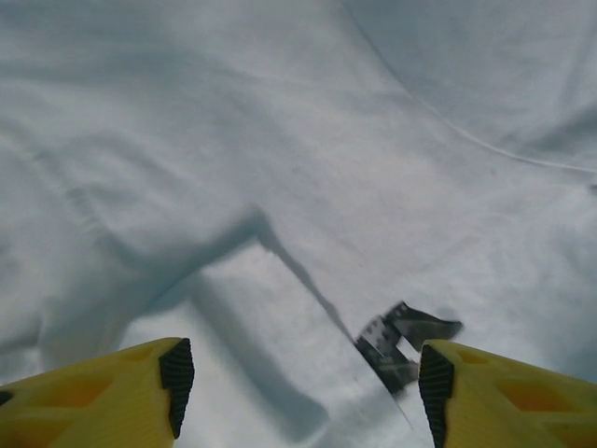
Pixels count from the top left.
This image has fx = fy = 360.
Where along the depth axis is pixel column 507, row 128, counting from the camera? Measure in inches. It's roughly 7.1 in from the lens.
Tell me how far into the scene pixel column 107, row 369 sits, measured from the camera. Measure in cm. That's 7.2 cm.
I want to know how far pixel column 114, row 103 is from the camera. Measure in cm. Looks like 12.8 cm.
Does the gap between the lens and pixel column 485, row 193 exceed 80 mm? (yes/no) Yes.
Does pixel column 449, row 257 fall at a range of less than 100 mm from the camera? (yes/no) No.
